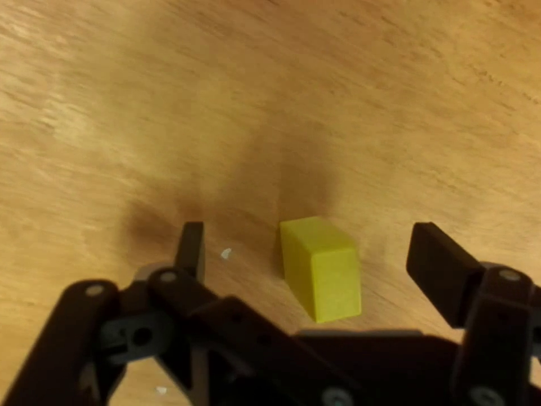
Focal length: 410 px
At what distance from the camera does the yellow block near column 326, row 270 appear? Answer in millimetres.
approximately 145 mm

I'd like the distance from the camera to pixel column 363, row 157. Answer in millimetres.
approximately 179 mm

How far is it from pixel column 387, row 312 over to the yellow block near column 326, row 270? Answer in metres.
approximately 0.075 m

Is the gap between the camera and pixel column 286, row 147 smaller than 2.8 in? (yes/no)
no

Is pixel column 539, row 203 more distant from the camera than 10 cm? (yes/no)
yes

